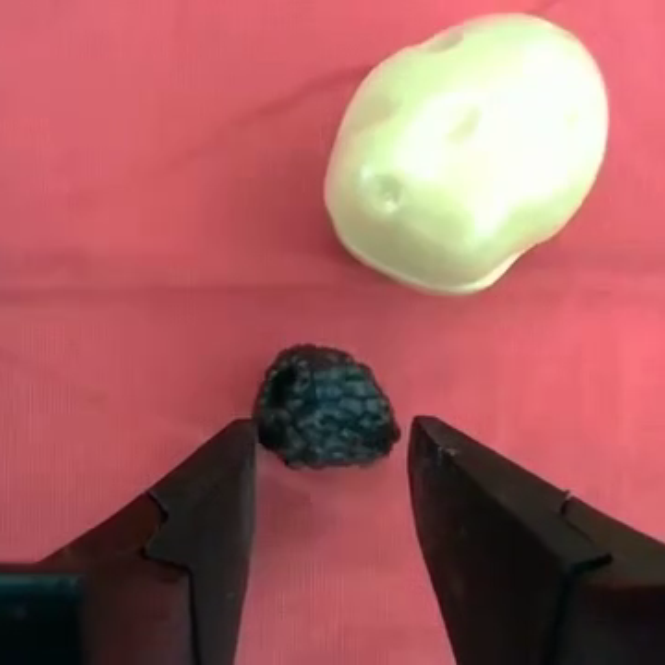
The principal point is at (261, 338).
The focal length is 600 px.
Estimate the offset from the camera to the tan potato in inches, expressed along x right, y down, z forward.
(1.3, -1.2, 3.8)
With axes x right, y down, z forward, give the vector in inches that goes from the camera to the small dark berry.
(0.4, 0.5, 4.1)
